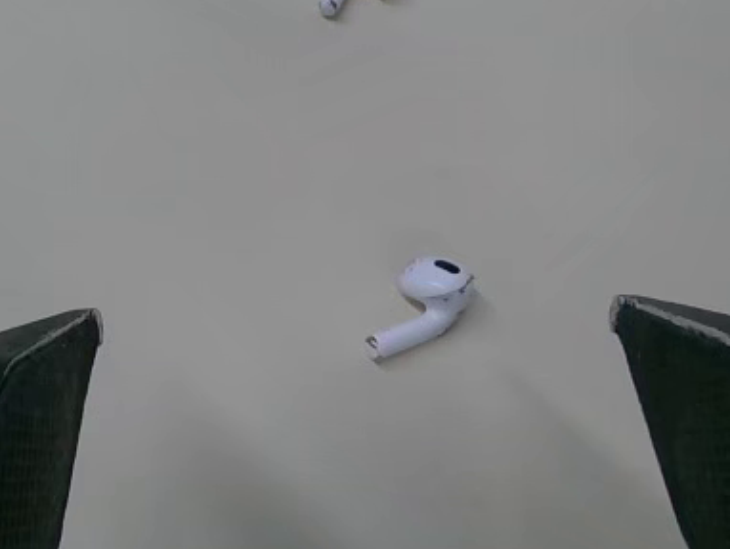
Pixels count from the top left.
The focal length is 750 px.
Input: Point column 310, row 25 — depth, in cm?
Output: 21.7
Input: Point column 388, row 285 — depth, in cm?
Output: 18.3
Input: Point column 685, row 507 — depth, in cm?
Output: 9.0
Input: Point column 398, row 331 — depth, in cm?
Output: 17.6
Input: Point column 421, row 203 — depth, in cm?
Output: 19.4
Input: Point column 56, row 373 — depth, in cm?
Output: 8.4
